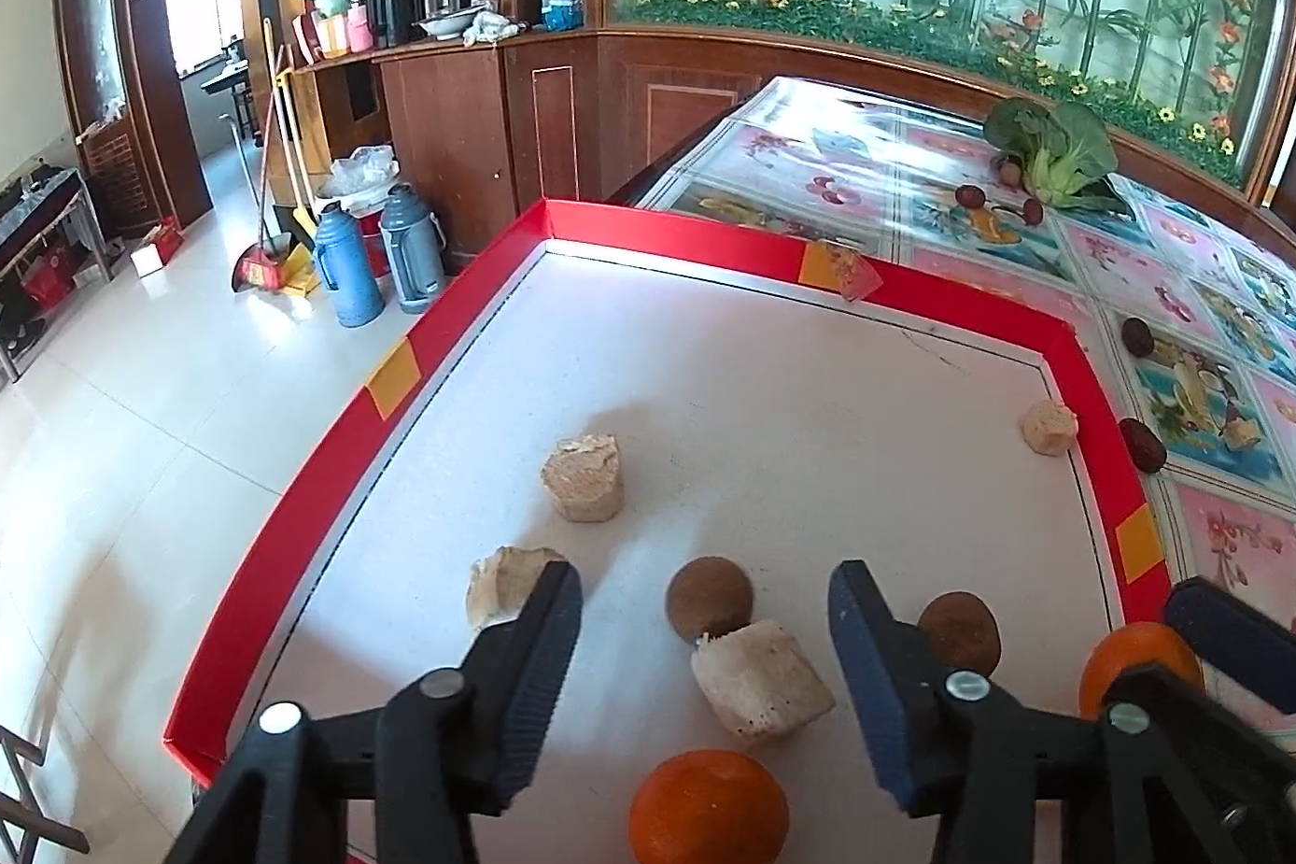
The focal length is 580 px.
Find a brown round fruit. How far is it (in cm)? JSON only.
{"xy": [710, 597], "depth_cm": 13.2}
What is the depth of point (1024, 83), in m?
1.01
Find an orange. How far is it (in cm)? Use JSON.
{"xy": [710, 820], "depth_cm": 8.8}
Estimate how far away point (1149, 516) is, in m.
0.15
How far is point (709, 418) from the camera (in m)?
0.20
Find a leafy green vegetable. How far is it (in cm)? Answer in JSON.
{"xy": [1063, 146], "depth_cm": 38.7}
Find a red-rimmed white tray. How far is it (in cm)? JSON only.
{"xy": [793, 428], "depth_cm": 20.1}
